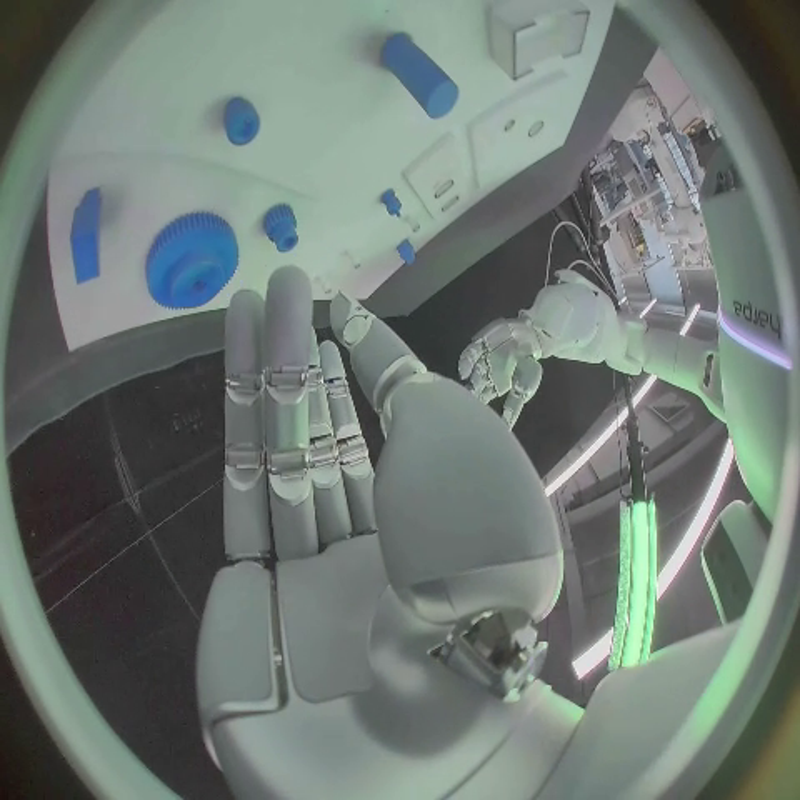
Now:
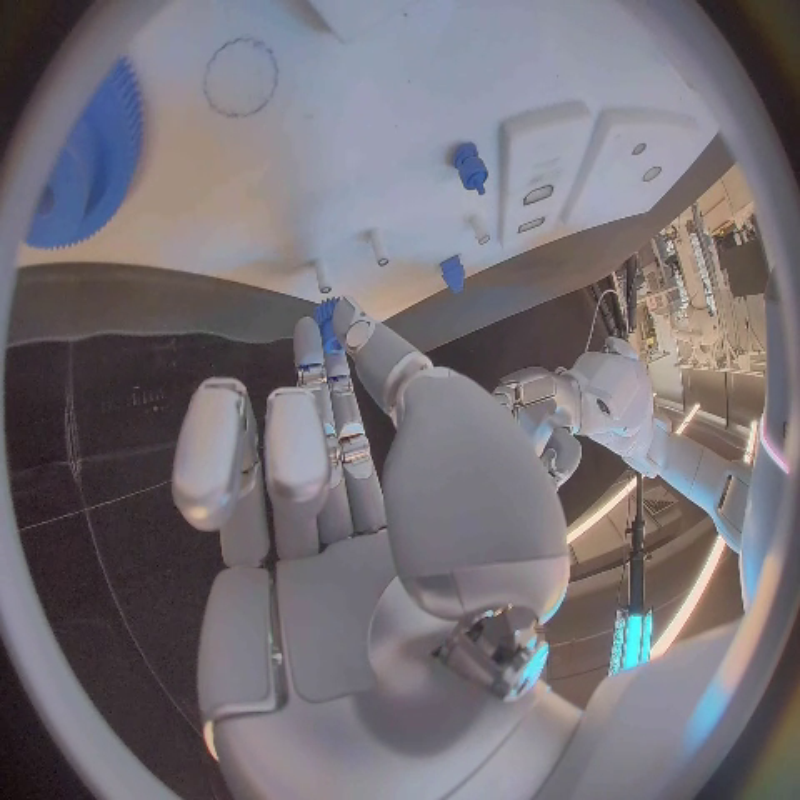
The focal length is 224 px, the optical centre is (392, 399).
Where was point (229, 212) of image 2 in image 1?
[271, 270]
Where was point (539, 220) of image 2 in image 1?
[454, 199]
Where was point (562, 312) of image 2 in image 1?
[526, 243]
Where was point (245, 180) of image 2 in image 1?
[279, 254]
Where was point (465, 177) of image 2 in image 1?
[389, 209]
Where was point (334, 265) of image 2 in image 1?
[328, 276]
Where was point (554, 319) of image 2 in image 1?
[520, 251]
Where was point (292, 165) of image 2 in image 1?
[301, 240]
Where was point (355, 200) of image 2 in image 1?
[334, 241]
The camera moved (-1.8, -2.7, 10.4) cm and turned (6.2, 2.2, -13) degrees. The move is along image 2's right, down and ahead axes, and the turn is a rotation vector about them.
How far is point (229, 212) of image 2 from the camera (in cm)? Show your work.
Same point in image 1: (271, 270)
Lens distortion: too large to triangulate
Depth ≈ 7.2 cm
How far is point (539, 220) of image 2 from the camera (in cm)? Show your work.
Same point in image 1: (454, 199)
Lens distortion: too large to triangulate
Depth ≈ 14.1 cm
